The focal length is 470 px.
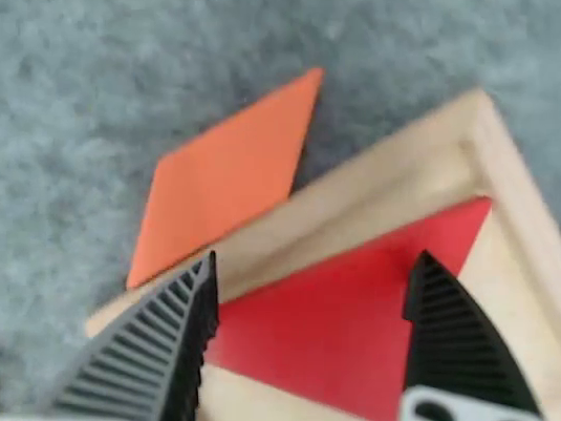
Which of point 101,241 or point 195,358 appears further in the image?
point 101,241

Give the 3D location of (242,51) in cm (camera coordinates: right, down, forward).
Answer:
(-0.9, -3.9, 11.5)

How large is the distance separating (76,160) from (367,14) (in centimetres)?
8.1

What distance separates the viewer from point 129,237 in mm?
125

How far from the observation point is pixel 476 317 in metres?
0.10

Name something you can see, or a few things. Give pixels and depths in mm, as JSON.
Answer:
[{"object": "orange parallelogram", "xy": [227, 175], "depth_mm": 120}, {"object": "red triangle", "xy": [347, 313], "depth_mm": 125}]

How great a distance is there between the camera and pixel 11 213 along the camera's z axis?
0.406ft

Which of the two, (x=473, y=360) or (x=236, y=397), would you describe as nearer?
(x=473, y=360)

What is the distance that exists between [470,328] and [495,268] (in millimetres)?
31

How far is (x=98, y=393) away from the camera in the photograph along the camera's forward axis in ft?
0.27

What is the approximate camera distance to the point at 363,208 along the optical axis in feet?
0.40

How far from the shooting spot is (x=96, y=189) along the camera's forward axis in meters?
0.12

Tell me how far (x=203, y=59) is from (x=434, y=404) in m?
0.09

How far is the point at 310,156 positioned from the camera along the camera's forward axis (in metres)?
0.12

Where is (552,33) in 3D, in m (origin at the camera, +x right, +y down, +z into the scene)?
(0.064, -0.042, 0.113)

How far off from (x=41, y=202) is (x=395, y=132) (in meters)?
0.09

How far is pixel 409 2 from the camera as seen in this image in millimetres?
112
